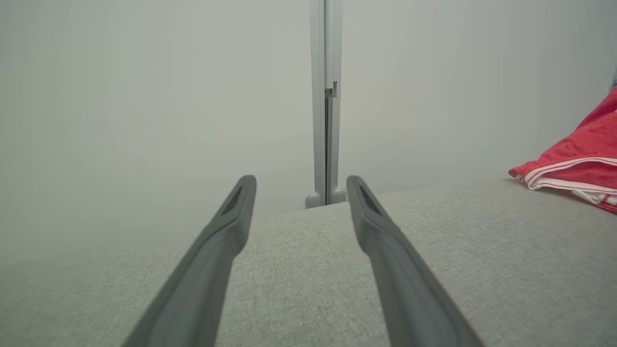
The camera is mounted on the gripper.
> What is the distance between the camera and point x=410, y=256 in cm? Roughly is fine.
approximately 7 centimetres
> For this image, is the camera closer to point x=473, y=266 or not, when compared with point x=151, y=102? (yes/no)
yes
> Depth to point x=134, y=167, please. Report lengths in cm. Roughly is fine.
approximately 46 centimetres
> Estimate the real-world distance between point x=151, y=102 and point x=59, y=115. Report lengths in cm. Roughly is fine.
approximately 15 centimetres
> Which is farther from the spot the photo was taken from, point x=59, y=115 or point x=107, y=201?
point x=107, y=201
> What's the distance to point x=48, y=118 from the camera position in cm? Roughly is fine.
approximately 39 centimetres
